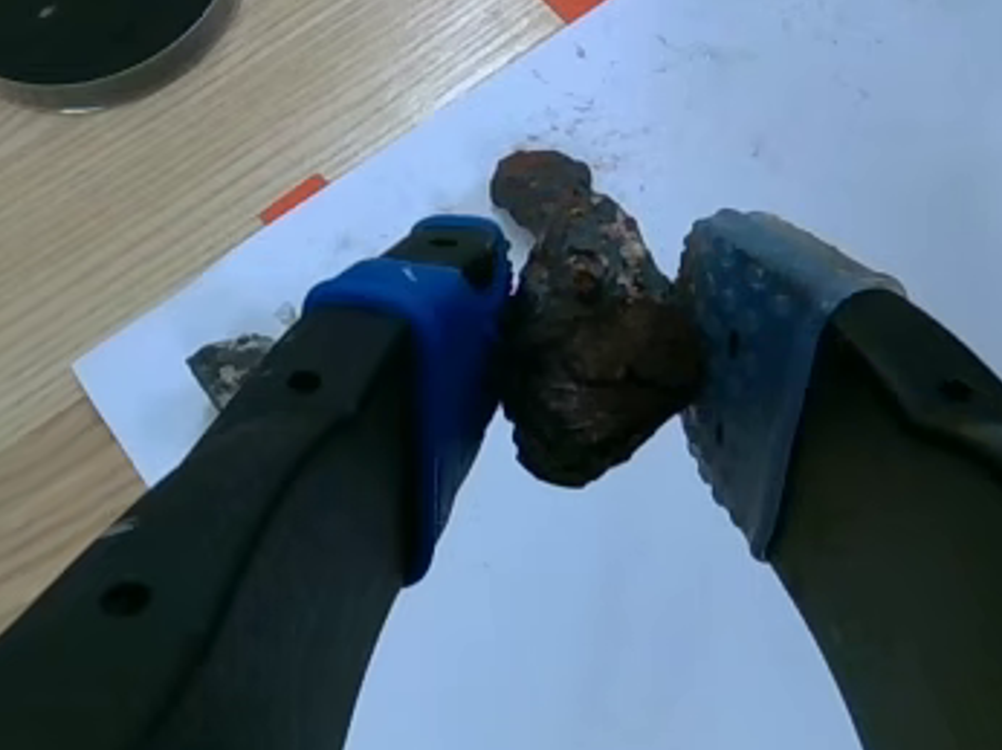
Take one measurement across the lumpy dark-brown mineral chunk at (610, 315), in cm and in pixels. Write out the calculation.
True size: about 2.3 cm
Edge pixels: (509, 322), (691, 311)
Size in pixels = sqrt((691 - 509)^2 + (322 - 311)^2) = 182 px
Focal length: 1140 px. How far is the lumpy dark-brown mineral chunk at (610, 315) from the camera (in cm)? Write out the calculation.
Depth = focal length * true size / size in pixels = 1140 * 2.3 / 182 = 14.4 cm
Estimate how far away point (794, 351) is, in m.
0.119
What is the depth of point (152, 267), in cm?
29.5
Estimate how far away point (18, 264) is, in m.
0.297
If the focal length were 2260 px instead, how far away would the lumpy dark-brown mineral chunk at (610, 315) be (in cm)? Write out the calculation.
Depth = focal length * true size / size in pixels = 2260 * 2.3 / 182 = 28.6 cm
